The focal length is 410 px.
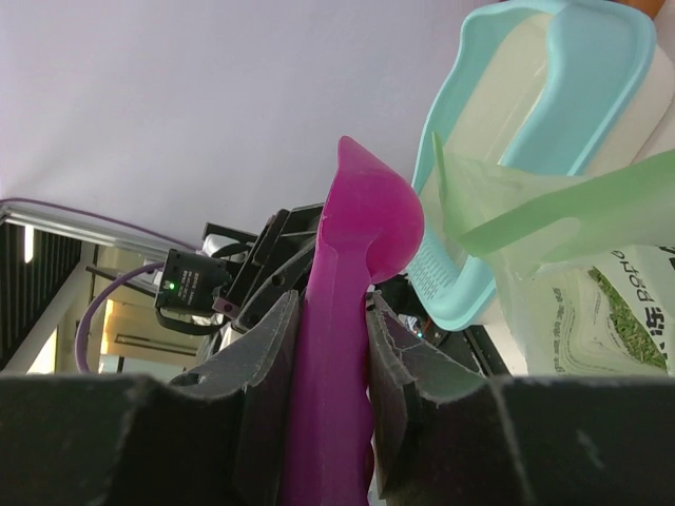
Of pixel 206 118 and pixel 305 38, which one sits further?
pixel 206 118

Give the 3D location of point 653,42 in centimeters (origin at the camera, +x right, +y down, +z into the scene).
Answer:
(32.1, -21.5, 41.5)

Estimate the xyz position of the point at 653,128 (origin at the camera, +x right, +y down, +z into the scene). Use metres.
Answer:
(0.366, -0.146, 0.472)

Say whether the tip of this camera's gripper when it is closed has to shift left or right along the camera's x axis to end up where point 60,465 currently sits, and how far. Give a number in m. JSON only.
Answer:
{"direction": "left", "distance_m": 0.019}

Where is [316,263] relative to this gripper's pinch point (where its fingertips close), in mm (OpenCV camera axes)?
(-6, -14, 2)

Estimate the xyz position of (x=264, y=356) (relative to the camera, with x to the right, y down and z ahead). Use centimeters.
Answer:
(-1.6, 2.2, 8.7)

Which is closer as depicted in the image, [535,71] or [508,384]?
[508,384]

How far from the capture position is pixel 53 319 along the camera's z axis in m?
4.36

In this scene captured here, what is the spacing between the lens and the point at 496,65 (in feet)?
2.22

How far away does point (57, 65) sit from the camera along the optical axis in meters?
0.79

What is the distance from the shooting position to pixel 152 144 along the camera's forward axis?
902 mm

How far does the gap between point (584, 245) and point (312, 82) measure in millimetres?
746

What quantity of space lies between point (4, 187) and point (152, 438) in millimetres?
1170

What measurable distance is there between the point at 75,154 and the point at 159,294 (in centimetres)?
73.9

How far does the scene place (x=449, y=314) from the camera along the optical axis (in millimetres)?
594

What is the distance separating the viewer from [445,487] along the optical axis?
0.05m

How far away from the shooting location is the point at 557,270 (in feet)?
0.78

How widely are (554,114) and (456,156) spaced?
0.21 metres

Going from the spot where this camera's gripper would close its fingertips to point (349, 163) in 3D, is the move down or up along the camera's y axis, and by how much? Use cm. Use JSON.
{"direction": "up", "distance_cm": 5.6}

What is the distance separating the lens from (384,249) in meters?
0.17

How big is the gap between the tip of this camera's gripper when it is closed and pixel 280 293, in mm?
144

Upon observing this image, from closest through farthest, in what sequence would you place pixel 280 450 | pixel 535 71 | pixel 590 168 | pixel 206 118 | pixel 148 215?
pixel 280 450 → pixel 590 168 → pixel 535 71 → pixel 206 118 → pixel 148 215

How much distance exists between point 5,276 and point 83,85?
3688 millimetres

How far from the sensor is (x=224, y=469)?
0.06 m

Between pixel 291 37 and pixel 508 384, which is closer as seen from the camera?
pixel 508 384

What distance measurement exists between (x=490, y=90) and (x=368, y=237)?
25.67 inches

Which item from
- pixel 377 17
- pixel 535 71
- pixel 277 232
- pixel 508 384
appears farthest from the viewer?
pixel 377 17
